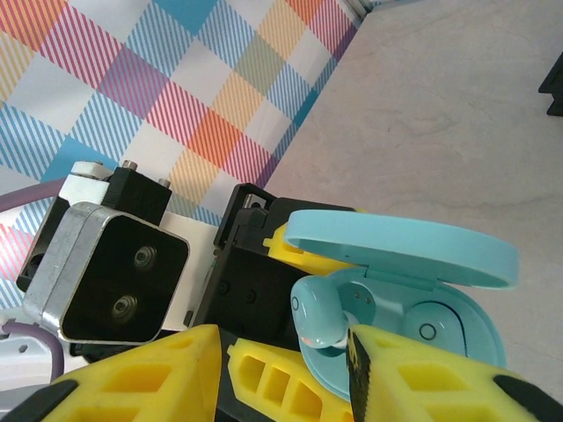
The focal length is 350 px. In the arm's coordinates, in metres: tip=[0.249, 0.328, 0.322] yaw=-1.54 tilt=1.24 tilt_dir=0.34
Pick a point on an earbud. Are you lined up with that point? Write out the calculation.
Earbud: pixel (319, 320)
Where the gripper would land if lowered vertically: (319, 355)
Gap right in the image ≈ 0.004 m
Gap up in the image ≈ 0.009 m
Image right, in the arm's axes = (cos(yaw), sin(yaw)) = (cos(-1.54), sin(-1.54)) = (0.031, -1.000)
Image up, in the arm's axes = (-sin(yaw), cos(yaw)) = (1.000, 0.031)
Move = gap right * image right + gap up * image up = 0.004 * (0.031, -1.000) + 0.009 * (1.000, 0.031) = (0.009, -0.004) m
Target = tip + move = (0.249, 0.328) + (0.009, -0.004) = (0.258, 0.324) m
Distance to move = sqrt(0.009^2 + (-0.004)^2) = 0.010 m
Lined up (within 0.02 m)? 0.010 < 0.02, so yes
